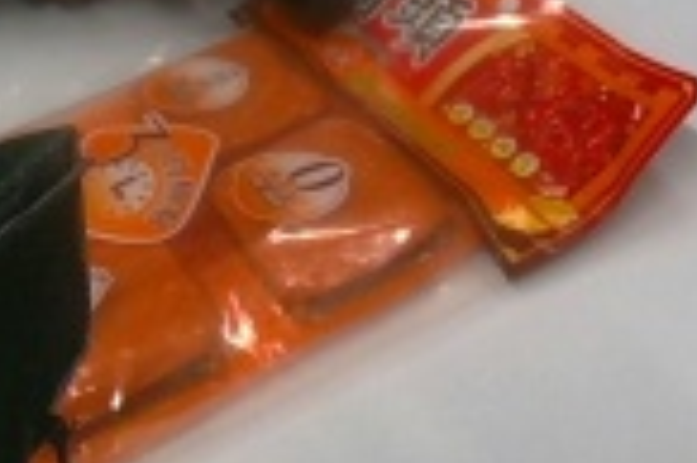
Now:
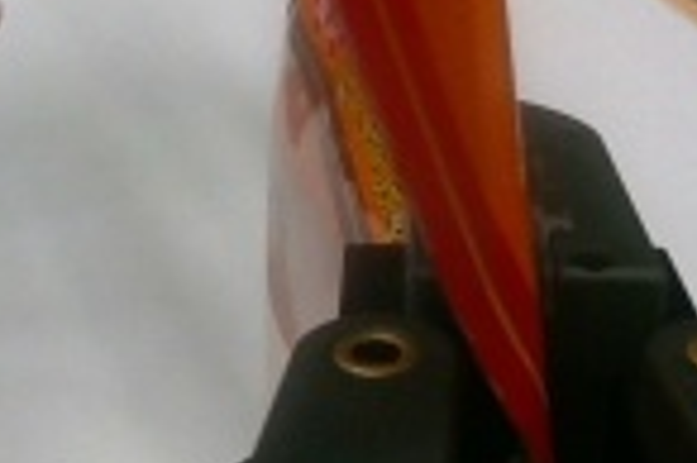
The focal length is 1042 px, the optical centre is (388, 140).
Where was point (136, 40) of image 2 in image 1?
out of view
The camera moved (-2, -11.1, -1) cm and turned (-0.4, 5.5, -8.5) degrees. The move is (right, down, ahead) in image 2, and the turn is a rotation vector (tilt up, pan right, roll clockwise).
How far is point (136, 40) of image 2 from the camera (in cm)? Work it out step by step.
In image 1: out of view, so can't triangulate
Estimated depth ≈ 54.2 cm
